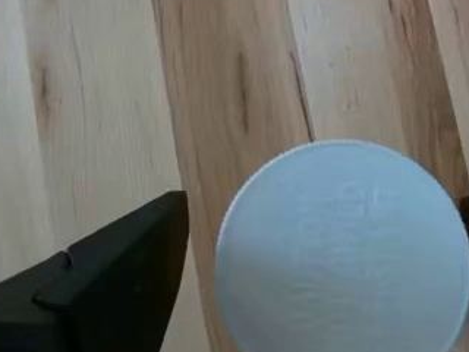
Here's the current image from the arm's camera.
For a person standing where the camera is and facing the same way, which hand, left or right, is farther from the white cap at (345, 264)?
left

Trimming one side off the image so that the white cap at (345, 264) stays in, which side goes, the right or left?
left

